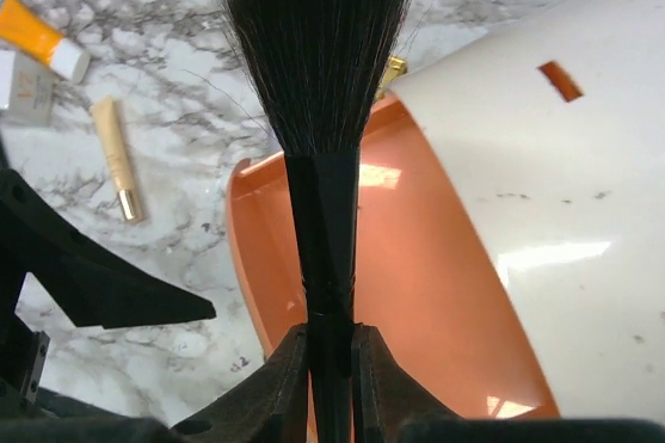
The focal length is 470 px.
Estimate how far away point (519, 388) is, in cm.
24.5
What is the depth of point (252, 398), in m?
0.088
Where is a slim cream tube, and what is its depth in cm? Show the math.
Position in the image: (104, 110)
Opposite edges: (101, 101), (132, 221)
Apparent span = √((132 - 101)² + (221 - 101)²) = 124 px
Real span ≈ 12.5 cm
Distance from the camera = focal length · real span / apparent span = 470 · 12.5 / 124 = 47.4 cm
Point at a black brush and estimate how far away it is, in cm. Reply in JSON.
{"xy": [315, 44], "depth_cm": 8.8}
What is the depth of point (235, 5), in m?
0.087
